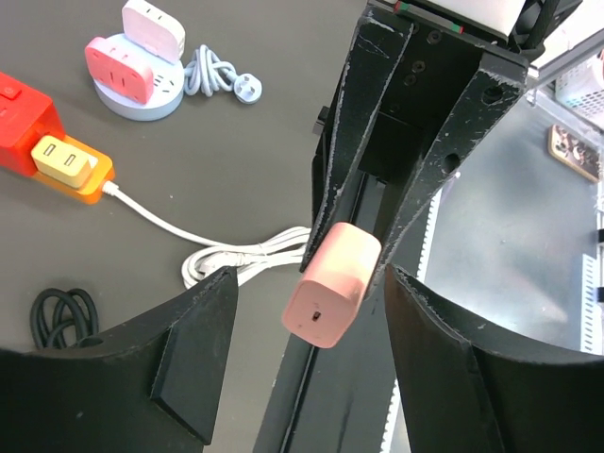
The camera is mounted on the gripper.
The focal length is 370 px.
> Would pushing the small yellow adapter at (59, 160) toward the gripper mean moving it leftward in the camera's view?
No.
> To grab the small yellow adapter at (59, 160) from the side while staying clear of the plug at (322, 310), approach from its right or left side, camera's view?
Left.
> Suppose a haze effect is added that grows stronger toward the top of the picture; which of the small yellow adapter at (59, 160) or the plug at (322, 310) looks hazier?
The small yellow adapter.
